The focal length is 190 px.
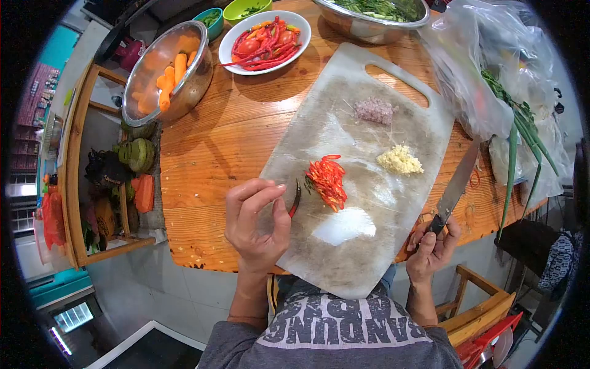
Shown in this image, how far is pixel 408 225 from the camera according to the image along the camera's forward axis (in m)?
0.25

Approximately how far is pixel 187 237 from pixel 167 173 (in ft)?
0.43

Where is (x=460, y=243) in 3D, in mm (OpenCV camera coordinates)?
(303, 108, 244)

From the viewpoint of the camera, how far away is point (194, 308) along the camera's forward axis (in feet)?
3.41

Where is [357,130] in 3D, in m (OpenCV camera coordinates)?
(0.087, -0.081, 0.262)

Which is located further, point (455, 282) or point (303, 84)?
point (455, 282)

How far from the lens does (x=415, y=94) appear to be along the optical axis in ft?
0.84

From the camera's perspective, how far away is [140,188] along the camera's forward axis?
1052 millimetres

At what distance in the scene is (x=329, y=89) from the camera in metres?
0.27

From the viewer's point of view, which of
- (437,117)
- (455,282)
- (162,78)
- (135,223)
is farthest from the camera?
(135,223)

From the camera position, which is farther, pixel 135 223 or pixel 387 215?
pixel 135 223

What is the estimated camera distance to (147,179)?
1.01m

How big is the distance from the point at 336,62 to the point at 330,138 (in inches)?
5.45

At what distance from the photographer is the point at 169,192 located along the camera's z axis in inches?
12.09

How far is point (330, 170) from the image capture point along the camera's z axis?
0.26 metres

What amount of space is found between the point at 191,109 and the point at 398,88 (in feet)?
1.26

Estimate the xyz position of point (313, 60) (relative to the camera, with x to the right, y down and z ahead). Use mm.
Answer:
(25, -218, 278)

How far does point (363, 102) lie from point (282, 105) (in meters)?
0.13

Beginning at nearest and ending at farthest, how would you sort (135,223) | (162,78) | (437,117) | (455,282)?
1. (437,117)
2. (162,78)
3. (455,282)
4. (135,223)

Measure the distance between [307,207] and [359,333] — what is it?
19.7cm

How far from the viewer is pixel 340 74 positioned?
263 millimetres

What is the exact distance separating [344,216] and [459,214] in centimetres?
22.8

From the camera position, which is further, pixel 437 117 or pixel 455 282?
pixel 455 282
